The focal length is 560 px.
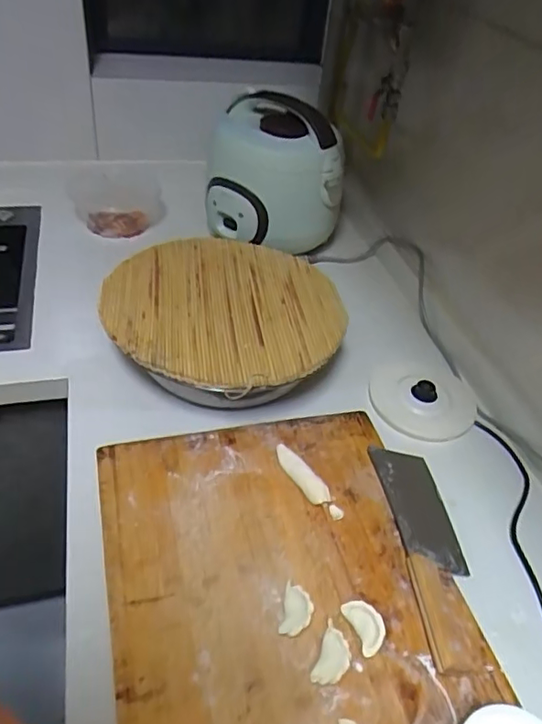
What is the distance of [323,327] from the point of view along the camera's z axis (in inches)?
29.20

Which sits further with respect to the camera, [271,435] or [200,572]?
[271,435]

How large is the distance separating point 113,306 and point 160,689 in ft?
1.581

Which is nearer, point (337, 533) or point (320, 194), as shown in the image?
point (337, 533)

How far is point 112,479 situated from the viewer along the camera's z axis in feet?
2.093

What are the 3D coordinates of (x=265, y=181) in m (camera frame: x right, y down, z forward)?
(-0.009, -0.319, 0.986)

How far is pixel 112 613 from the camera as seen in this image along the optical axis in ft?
1.755

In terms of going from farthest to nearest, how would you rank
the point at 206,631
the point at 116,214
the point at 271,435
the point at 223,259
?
the point at 116,214 > the point at 223,259 > the point at 271,435 > the point at 206,631

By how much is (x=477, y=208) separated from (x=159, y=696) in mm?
941

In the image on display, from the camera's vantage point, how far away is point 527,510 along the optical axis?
0.685 metres

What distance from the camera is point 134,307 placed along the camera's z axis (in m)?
0.761

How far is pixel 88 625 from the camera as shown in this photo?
1.894 ft

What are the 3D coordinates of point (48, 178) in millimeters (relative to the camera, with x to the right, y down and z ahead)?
(-445, -367, 1111)

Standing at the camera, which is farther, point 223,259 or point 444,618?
point 223,259

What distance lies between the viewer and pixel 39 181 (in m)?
1.118

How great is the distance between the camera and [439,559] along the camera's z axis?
0.599m

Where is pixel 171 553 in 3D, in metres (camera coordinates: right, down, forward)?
(-0.104, 0.199, 0.581)

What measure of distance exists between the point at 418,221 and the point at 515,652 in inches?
29.86

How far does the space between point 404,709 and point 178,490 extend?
1.023 feet

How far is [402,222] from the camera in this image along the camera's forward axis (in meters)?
1.066

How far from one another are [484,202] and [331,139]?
1.096 ft

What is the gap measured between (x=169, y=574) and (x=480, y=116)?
845 mm

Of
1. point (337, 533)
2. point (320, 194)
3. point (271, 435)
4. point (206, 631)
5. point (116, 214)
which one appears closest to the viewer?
point (206, 631)
